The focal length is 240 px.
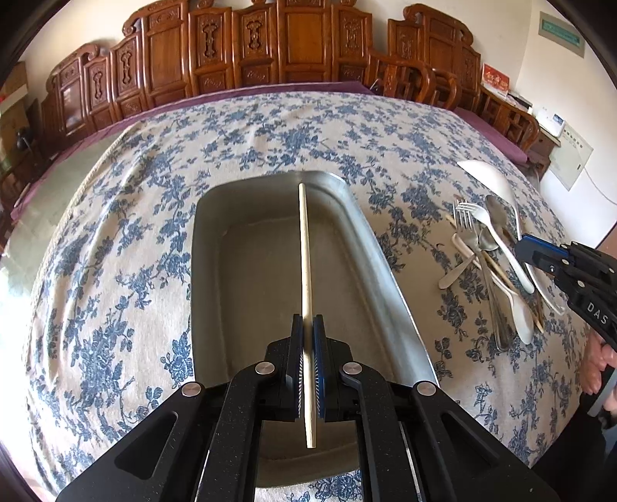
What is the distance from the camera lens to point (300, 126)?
14.39 inches

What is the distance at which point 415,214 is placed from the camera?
25.0cm

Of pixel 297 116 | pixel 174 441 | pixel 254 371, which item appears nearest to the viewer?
pixel 174 441

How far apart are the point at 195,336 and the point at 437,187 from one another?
0.333m

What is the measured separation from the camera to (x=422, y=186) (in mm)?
283

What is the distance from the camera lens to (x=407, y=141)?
0.360m

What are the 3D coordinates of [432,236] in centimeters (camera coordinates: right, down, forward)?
(13.5, -2.9, 23.3)

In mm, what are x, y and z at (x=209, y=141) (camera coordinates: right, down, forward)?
(-165, -202, 334)

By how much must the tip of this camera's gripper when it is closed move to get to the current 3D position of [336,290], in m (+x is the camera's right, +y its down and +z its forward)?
(0.024, -0.012, 0.060)

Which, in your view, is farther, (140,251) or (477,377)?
(140,251)

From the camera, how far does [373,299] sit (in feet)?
0.578

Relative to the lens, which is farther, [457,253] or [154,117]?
[154,117]

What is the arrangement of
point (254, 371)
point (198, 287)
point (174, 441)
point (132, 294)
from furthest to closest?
point (132, 294) > point (198, 287) > point (254, 371) > point (174, 441)

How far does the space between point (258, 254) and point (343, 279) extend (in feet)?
0.253

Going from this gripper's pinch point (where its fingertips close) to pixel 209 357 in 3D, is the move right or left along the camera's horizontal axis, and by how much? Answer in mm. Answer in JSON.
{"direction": "left", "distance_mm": 60}

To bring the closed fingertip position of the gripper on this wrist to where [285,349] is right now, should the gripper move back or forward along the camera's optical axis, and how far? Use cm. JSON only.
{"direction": "back", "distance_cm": 3.5}

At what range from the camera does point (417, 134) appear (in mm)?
387

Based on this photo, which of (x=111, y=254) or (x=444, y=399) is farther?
(x=111, y=254)

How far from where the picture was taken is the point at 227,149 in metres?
0.314

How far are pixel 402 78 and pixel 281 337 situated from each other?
1012mm

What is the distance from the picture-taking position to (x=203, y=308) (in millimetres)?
139

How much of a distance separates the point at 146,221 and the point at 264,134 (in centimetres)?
22.9

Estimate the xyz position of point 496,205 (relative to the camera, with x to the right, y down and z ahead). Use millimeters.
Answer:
(275, -84, 259)

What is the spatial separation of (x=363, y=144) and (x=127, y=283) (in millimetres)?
368

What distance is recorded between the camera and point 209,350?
132 millimetres

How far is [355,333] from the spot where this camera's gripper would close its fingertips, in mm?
57

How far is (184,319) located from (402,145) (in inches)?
15.77
